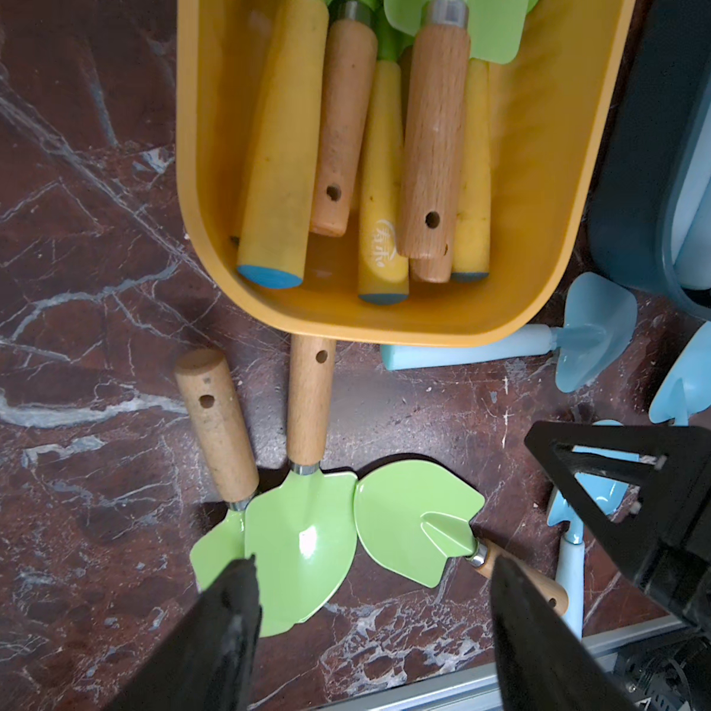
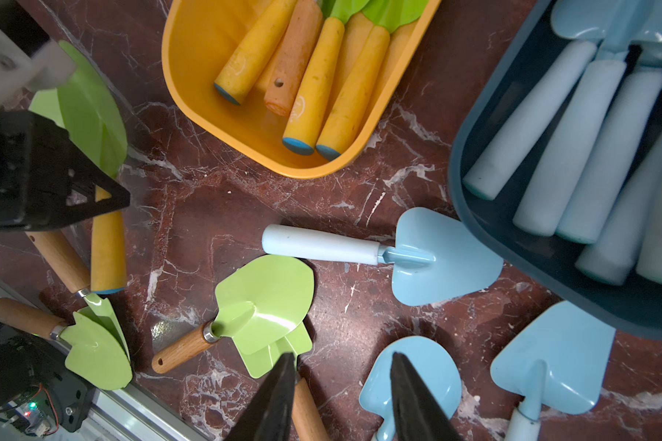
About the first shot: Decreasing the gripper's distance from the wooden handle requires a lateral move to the left.
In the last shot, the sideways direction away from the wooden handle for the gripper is right.
